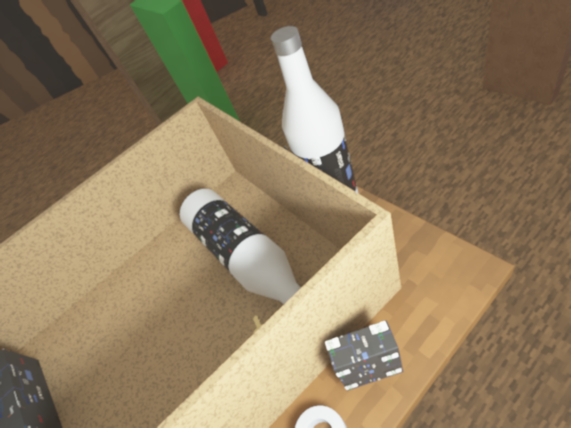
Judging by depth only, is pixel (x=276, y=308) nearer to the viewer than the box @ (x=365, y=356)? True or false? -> false
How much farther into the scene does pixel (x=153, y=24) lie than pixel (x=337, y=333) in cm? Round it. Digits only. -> 127
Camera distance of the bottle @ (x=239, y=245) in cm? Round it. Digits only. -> 56
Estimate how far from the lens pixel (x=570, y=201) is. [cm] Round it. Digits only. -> 148
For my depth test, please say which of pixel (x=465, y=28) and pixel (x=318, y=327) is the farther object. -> pixel (x=465, y=28)
